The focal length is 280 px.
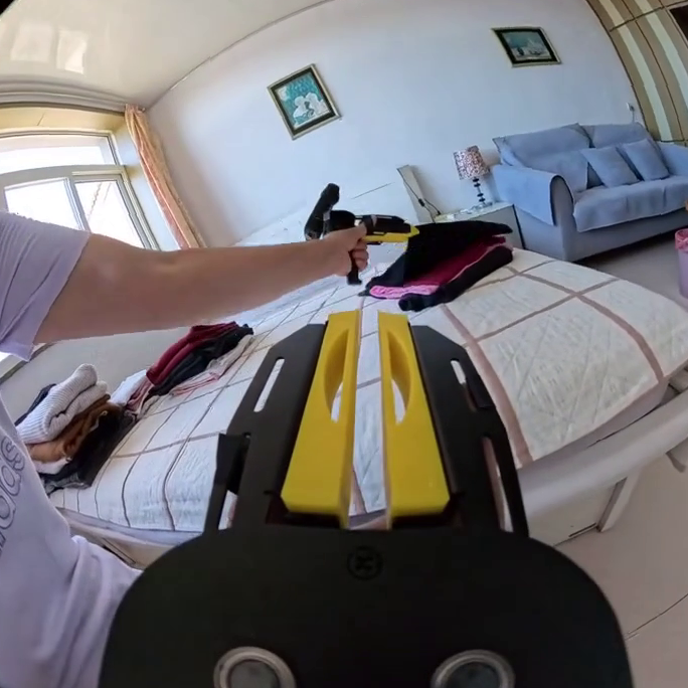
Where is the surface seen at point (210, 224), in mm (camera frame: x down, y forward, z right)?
(-1256, 2678, -1432)

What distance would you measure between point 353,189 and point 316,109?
2.942 ft

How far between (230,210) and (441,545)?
10.376 feet

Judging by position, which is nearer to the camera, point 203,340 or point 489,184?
point 203,340

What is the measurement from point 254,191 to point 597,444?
10.015 ft

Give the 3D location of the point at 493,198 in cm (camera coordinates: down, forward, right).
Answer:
(-135.2, 215.5, 134.3)

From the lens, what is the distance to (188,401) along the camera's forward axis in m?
0.775

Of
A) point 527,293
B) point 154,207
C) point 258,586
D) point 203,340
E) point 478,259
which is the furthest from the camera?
point 154,207

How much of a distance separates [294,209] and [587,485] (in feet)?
9.420

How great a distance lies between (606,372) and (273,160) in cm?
297.1

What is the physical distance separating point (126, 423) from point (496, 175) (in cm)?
291.1

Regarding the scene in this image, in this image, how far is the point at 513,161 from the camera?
1823mm

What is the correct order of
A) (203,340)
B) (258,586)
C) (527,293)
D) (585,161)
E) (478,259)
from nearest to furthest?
(258,586) → (527,293) → (478,259) → (203,340) → (585,161)

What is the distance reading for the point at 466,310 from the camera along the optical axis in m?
0.502

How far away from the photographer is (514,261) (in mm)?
621

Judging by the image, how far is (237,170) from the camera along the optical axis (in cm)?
242.2

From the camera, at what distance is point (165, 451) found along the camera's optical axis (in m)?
0.552

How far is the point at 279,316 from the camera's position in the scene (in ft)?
4.247

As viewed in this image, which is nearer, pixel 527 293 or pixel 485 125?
pixel 527 293

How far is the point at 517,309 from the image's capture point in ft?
1.330

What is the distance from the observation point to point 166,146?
230.4 cm

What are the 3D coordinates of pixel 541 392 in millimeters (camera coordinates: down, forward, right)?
(54, 260, 218)

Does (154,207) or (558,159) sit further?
(154,207)
